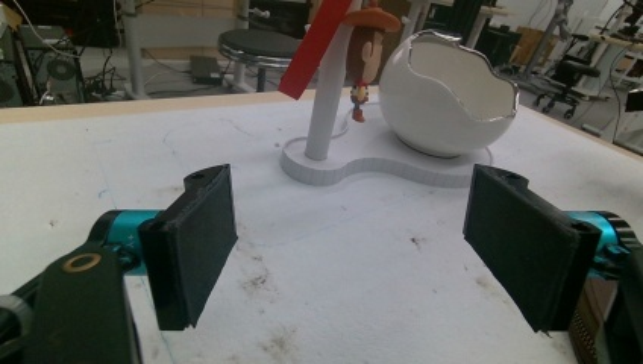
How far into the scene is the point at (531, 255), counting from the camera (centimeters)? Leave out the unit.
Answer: 7.6
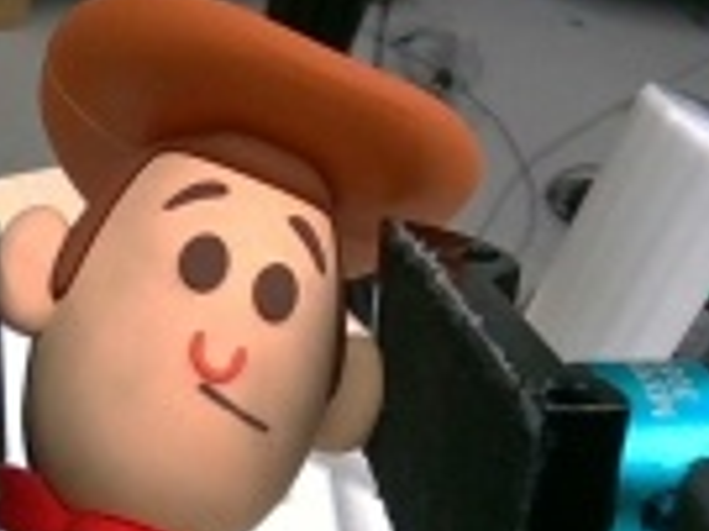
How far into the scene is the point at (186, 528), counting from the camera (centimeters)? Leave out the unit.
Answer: 10.6
